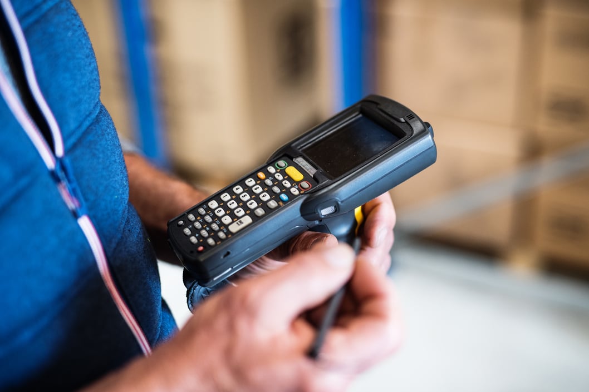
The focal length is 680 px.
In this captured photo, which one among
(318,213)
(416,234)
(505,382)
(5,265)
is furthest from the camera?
(416,234)

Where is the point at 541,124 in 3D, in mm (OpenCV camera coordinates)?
(529, -153, 1449)

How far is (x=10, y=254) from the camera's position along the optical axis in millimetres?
418

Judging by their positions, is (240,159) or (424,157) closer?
(424,157)

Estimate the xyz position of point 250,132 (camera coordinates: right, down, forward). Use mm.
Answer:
(-114, -167, 1770)

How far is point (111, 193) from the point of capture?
19.3 inches

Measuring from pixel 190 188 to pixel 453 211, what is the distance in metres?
1.02

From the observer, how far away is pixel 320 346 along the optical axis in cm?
39

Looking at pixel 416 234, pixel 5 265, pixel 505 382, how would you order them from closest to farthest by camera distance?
1. pixel 5 265
2. pixel 505 382
3. pixel 416 234

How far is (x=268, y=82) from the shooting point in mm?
1785

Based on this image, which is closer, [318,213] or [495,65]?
[318,213]

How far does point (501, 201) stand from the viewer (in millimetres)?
1552

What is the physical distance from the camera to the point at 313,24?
194 centimetres

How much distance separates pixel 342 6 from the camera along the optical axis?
159 centimetres

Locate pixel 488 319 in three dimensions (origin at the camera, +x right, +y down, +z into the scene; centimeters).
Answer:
(43, 27, 150)

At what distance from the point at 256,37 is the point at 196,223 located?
1.18 meters

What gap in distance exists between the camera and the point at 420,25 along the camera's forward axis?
151cm

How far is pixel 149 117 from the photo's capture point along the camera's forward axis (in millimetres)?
1854

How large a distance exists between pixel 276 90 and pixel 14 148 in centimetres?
144

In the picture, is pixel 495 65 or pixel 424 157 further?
pixel 495 65

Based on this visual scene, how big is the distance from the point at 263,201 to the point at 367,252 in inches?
4.2

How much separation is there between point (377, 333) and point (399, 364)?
1071 millimetres

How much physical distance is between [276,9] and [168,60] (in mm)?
314
